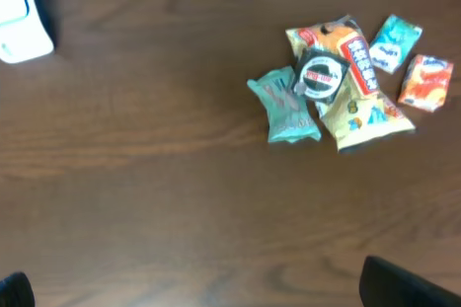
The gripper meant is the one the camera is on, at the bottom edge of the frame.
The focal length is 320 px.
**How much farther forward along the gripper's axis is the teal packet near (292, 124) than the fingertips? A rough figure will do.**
14 in

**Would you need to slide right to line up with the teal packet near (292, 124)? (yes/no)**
yes

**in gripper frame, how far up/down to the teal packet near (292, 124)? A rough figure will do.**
down 2 in

